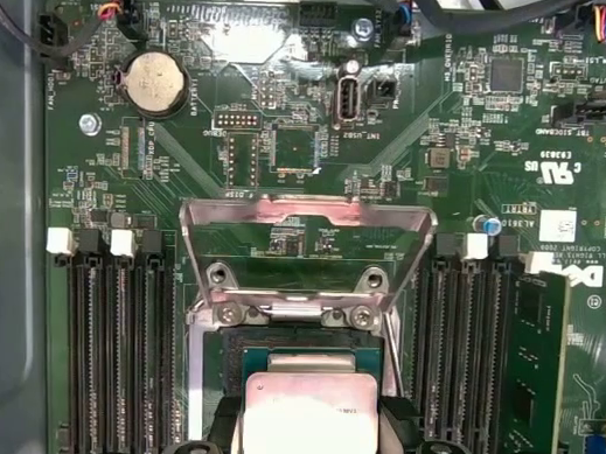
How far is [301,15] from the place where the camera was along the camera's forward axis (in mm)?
163

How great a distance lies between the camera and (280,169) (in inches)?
6.57

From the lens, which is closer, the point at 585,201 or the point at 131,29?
the point at 131,29

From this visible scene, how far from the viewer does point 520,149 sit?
171mm

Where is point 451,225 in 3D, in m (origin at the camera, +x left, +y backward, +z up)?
(-0.054, -0.171, 0.000)

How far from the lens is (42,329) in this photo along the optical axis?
0.163 metres

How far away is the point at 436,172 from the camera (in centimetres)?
17.0

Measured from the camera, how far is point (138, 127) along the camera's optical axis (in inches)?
6.43

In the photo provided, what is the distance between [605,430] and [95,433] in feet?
0.632

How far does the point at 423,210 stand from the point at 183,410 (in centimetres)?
11.5

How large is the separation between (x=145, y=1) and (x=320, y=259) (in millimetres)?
111

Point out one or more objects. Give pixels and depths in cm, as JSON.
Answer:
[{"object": "open socket", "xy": [236, 353], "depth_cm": 15.9}, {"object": "cpu", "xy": [310, 430], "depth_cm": 14.6}]

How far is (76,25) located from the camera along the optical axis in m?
0.160

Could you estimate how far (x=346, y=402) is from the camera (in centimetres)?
14.7

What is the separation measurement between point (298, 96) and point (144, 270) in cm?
8.3

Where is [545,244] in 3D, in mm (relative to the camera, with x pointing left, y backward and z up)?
(-90, -174, -7)
